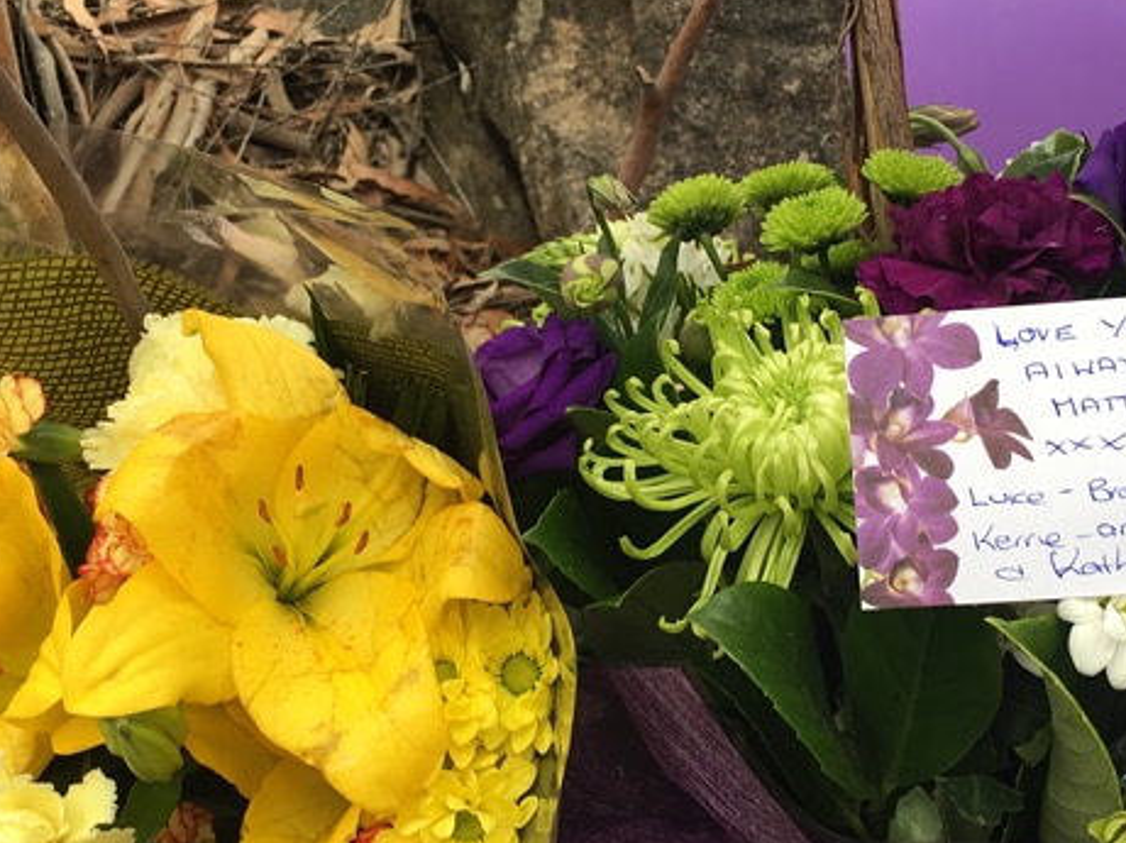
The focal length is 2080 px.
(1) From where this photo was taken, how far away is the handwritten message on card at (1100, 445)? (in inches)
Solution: 24.4
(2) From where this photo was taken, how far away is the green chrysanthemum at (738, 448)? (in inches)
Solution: 25.3
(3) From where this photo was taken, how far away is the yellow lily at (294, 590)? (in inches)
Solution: 26.4
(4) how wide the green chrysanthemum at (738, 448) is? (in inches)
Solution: 3.8
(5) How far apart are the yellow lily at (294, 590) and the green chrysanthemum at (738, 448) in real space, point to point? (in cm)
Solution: 15.1
